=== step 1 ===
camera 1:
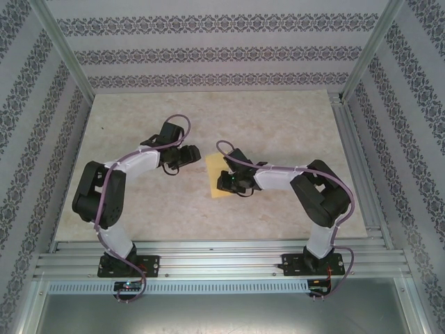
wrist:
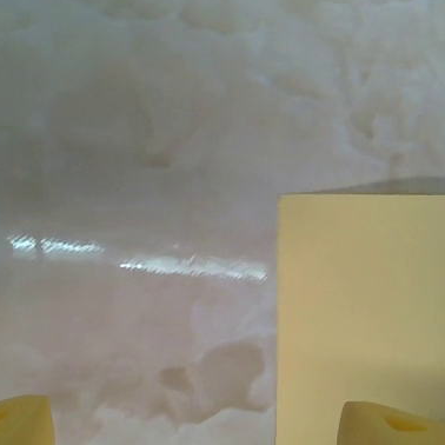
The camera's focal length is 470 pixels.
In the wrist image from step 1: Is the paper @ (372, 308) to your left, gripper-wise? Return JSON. {"result": false}
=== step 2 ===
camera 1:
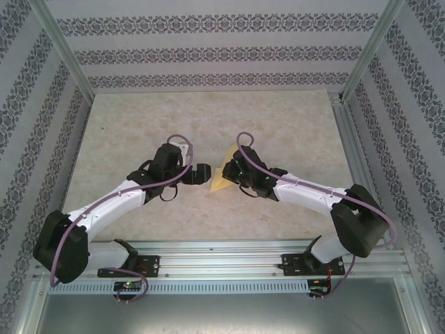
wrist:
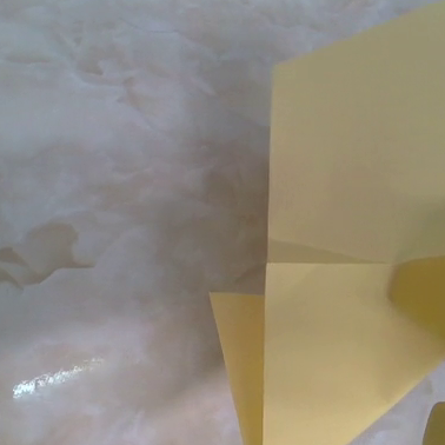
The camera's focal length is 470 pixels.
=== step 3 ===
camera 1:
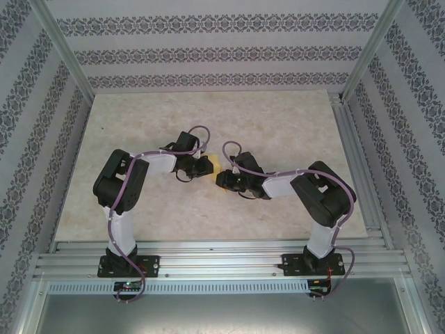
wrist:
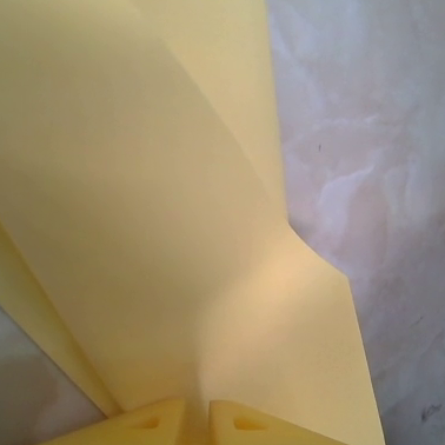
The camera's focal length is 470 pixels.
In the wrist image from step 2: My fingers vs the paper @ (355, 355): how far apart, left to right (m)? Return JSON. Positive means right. {"right_m": 0.052}
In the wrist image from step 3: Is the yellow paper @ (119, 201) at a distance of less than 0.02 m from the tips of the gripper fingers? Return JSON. {"result": false}
